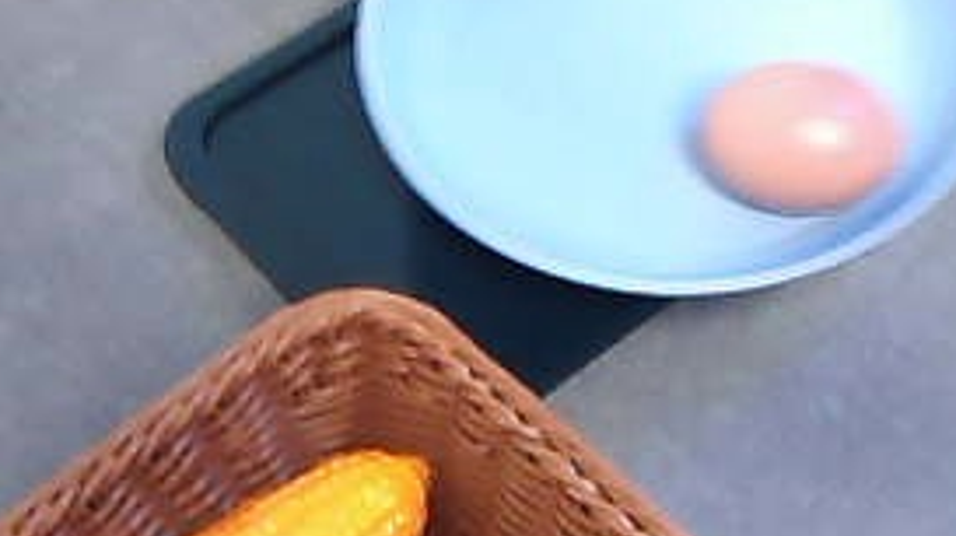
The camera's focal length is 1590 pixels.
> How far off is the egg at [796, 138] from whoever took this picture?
52.8 cm.
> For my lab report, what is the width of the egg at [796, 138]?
6.7 cm.
